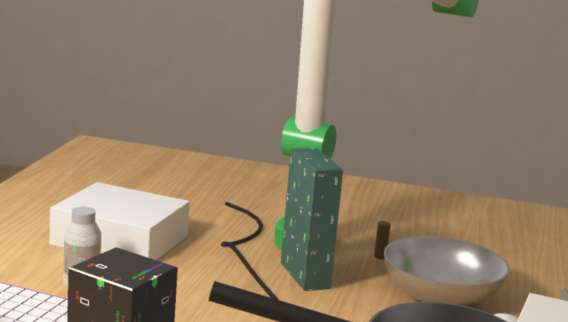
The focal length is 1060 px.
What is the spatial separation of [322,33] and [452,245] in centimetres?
34.9

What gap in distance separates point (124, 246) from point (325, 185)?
0.957 ft

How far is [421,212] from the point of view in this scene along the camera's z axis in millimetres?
1742

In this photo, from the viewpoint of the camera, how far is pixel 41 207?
1.615 meters

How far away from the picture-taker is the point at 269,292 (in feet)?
4.512

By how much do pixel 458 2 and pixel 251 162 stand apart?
49.5 cm

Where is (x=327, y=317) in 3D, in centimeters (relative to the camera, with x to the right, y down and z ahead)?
(4.5, 16.1, 109.5)

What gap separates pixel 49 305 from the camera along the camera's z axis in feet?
4.136

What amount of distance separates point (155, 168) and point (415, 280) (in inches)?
25.39

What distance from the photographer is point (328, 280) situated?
4.622 feet

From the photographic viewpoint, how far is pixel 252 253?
151.3 centimetres

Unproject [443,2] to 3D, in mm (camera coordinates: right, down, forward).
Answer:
(246, -246, 1640)

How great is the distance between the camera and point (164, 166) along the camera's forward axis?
6.089 ft

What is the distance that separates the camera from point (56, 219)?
146.5 centimetres

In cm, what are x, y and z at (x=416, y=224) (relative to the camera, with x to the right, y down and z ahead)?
(21.0, 10.1, 168.3)

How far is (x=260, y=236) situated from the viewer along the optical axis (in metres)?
1.578
